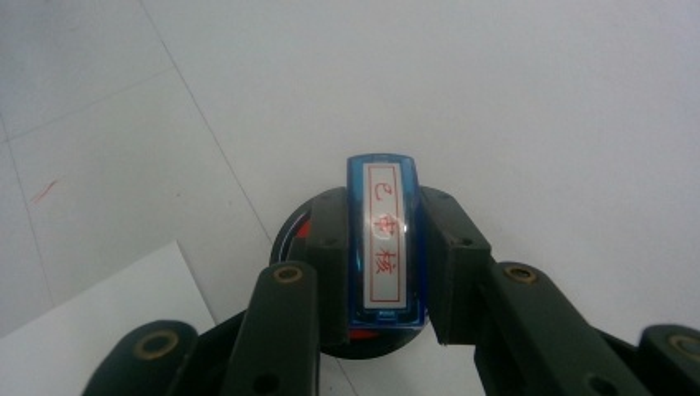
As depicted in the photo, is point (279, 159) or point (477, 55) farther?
point (477, 55)

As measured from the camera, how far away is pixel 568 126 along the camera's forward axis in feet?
0.60

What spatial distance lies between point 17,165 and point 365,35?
0.642ft

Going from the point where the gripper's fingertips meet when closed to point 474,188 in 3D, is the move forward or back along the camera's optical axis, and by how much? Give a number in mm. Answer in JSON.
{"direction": "forward", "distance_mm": 58}

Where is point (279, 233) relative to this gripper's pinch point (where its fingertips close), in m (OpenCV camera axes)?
(-0.038, 0.008, 0.037)

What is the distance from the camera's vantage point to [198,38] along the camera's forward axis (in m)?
0.21

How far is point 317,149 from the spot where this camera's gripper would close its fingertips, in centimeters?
7.8

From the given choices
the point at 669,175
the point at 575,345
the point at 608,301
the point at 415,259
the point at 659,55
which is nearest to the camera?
the point at 575,345

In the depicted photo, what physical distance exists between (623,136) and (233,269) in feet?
0.66

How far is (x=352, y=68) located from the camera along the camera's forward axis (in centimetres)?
20.0

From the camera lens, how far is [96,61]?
0.671 feet

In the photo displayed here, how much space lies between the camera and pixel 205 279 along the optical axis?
15.5cm

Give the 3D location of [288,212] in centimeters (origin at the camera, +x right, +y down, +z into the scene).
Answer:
(-2.8, 0.7, 16.7)

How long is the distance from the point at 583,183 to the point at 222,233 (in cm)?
17.1

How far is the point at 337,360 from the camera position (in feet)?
0.46

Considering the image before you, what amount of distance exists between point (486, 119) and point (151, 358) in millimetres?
178

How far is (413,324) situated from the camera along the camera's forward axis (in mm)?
89

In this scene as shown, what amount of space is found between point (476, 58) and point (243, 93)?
0.13 m

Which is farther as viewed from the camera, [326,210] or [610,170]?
[610,170]

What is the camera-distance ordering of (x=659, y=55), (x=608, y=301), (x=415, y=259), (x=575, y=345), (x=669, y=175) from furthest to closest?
(x=659, y=55)
(x=669, y=175)
(x=608, y=301)
(x=415, y=259)
(x=575, y=345)

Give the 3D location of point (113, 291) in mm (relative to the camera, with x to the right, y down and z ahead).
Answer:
(-102, 41, 154)

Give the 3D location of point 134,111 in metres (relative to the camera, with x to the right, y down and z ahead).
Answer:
(-0.115, -0.046, 0.191)

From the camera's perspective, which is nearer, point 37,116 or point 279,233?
point 279,233

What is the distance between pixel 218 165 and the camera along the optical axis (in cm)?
17.7

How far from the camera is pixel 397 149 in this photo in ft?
0.59

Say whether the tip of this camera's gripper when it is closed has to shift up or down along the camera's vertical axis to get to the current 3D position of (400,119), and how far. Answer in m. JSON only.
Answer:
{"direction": "up", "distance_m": 0.047}

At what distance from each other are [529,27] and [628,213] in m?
0.12
